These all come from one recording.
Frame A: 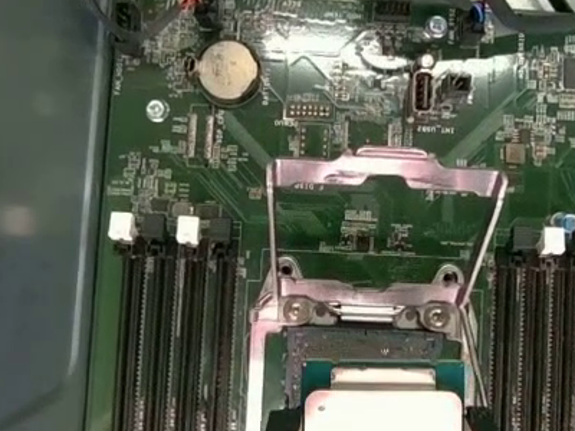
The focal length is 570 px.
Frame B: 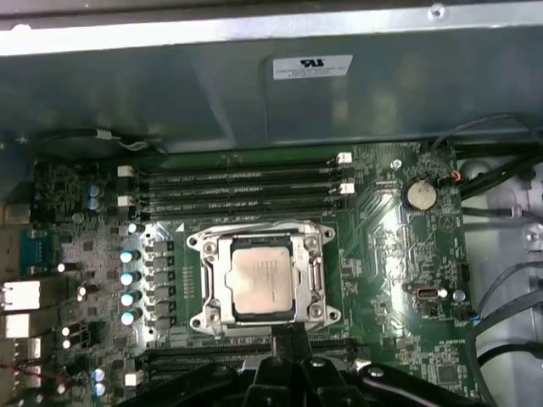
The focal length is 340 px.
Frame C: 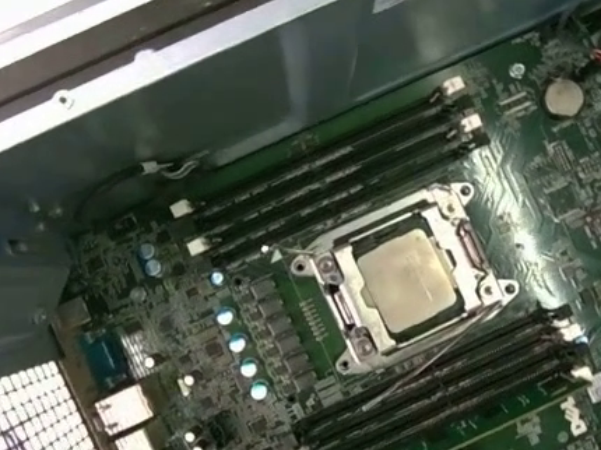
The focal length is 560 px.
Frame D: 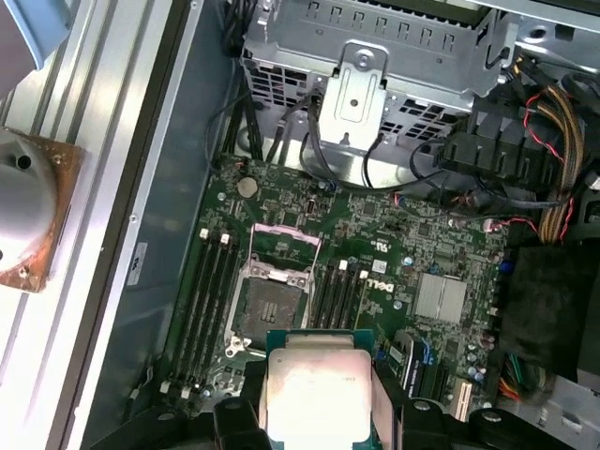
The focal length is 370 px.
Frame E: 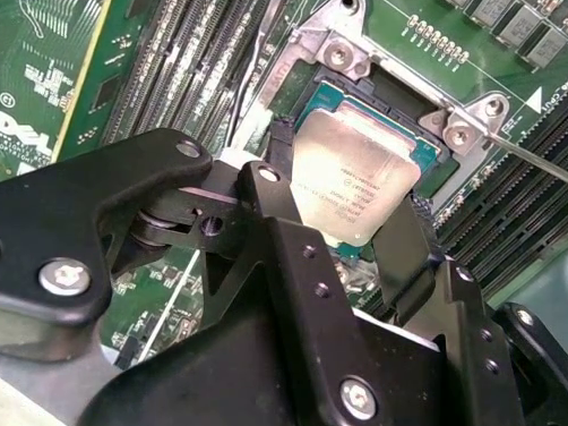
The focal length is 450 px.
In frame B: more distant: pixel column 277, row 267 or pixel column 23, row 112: pixel column 277, row 267
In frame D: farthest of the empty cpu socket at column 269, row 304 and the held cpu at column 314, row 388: the empty cpu socket
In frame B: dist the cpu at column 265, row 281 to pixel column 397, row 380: 12.9 centimetres
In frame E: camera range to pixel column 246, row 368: 6.6 centimetres
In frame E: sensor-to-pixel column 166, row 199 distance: 9.9 centimetres
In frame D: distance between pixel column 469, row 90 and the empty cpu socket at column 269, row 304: 25.6 centimetres
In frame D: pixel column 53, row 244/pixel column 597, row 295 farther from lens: pixel column 53, row 244
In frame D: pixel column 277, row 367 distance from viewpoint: 14.9 centimetres
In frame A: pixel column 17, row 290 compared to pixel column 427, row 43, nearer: pixel column 17, row 290
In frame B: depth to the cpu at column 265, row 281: 22.5 centimetres
